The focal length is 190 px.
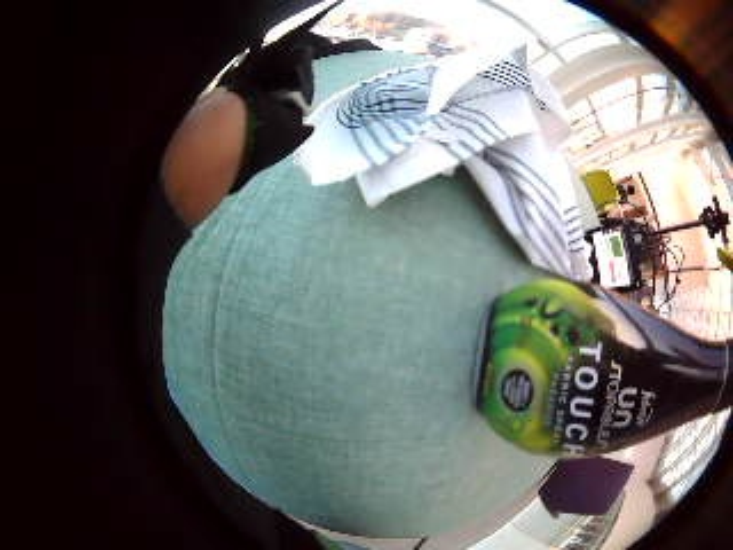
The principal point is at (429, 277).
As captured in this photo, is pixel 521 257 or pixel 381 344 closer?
pixel 381 344

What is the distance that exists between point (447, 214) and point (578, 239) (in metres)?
0.164

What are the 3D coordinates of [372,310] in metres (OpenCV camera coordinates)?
(-0.038, 0.022, 0.118)

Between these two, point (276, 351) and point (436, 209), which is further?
point (436, 209)

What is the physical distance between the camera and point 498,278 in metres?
0.167

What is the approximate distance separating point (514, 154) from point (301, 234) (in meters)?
0.197

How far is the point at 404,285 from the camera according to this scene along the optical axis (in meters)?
0.131

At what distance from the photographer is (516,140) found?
139 millimetres

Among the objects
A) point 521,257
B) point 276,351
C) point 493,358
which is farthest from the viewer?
point 521,257

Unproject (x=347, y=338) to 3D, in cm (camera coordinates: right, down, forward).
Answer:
(-5.2, 3.8, 10.8)

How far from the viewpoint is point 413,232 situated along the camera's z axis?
5.69 inches

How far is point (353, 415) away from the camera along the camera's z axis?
0.310 ft

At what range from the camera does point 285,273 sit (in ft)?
0.329

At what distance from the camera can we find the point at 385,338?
0.385 ft

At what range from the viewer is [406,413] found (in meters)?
0.108

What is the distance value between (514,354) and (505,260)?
0.303 feet

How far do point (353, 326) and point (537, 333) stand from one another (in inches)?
4.91

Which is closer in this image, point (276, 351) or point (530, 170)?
point (276, 351)

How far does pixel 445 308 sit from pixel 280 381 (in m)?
0.129

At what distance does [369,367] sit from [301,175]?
159 mm

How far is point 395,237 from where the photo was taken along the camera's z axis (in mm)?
138

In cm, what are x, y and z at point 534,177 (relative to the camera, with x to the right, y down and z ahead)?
(10.0, -9.5, 14.5)

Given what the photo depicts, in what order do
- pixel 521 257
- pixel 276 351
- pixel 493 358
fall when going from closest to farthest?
pixel 276 351 → pixel 493 358 → pixel 521 257
